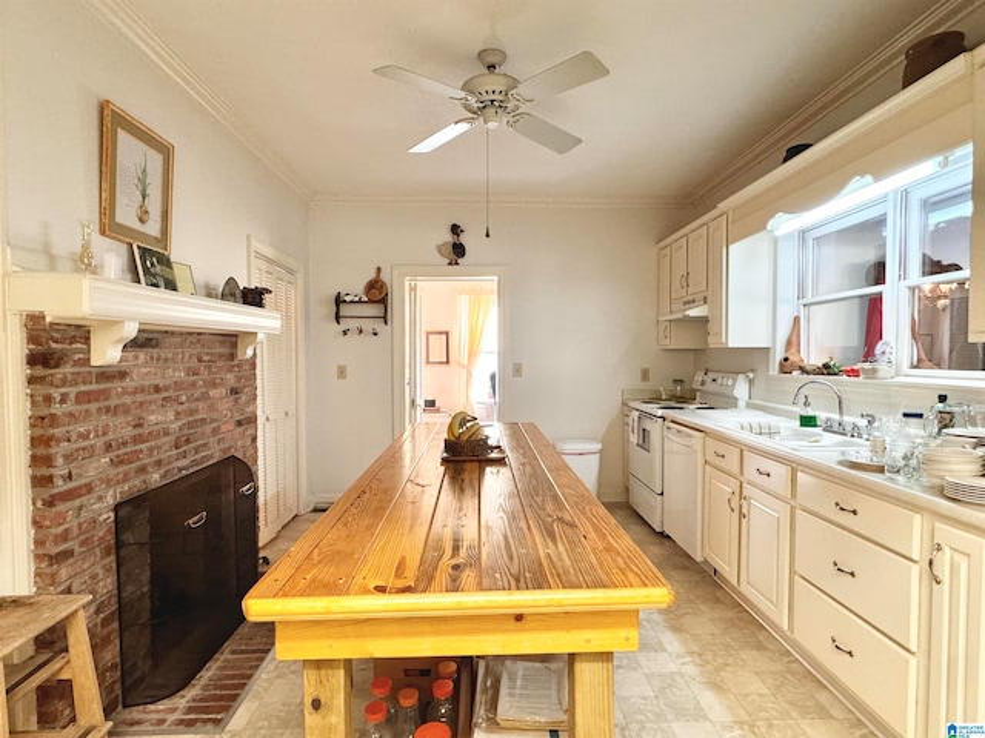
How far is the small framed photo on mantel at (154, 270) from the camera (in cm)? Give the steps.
Edge pixels: (132, 244), (177, 291)
Physical size ≈ 26.2 cm
Apparent size = √((177 - 132)² + (291 - 244)²) = 65 px
Focal length ≈ 520 px
Distance = focal length × physical size / apparent size = 520 × 26.2 / 65 = 209.6 cm
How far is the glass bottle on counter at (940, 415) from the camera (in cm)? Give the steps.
Edge pixels: (940, 393), (940, 435)
Physical size ≈ 15.0 cm
Apparent size = 435 - 393 = 42 px
Distance = focal length × physical size / apparent size = 520 × 15.0 / 42 = 185.7 cm
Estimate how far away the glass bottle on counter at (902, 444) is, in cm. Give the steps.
Edge pixels: (908, 410), (901, 477)
Physical size ≈ 23.2 cm
Apparent size = √((908 - 901)² + (477 - 410)²) = 67 px
Distance = focal length × physical size / apparent size = 520 × 23.2 / 67 = 180.1 cm
